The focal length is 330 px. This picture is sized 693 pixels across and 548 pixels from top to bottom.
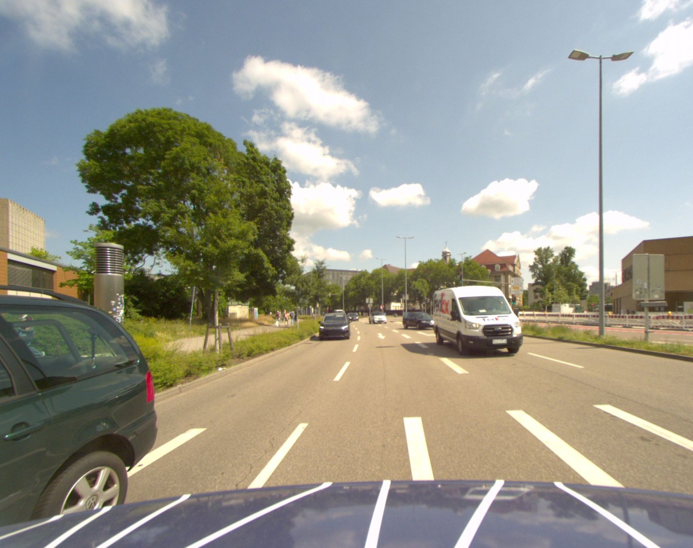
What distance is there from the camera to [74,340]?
2.65 meters

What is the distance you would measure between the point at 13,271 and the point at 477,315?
2601 cm

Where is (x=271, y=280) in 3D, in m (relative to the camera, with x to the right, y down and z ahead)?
(-7.24, 0.80, 35.05)

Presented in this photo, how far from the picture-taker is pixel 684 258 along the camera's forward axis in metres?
25.7

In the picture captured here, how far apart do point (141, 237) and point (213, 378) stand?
30.1 metres

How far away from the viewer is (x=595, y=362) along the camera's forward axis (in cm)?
869

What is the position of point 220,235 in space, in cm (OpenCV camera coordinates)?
(-365, -108, 1077)

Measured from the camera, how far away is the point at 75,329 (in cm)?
269

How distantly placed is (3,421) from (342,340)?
59.6 feet

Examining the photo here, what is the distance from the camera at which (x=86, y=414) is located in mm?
2430

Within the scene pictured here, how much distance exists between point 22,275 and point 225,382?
71.4ft

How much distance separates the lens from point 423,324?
26516mm

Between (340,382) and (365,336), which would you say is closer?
(340,382)

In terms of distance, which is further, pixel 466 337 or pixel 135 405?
pixel 466 337

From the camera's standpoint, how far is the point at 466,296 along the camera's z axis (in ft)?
39.1

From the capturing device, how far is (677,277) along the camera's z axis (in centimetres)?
2576

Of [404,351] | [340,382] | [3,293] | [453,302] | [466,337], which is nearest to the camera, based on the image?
[340,382]

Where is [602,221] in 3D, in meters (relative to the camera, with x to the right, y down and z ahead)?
(10.75, -2.21, 13.12)

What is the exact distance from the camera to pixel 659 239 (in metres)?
26.8

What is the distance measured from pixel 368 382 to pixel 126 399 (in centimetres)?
566

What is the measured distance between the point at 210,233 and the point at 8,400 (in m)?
9.06

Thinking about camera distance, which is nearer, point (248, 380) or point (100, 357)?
point (100, 357)

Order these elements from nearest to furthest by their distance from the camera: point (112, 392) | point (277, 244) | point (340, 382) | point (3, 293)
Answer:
point (112, 392), point (340, 382), point (3, 293), point (277, 244)
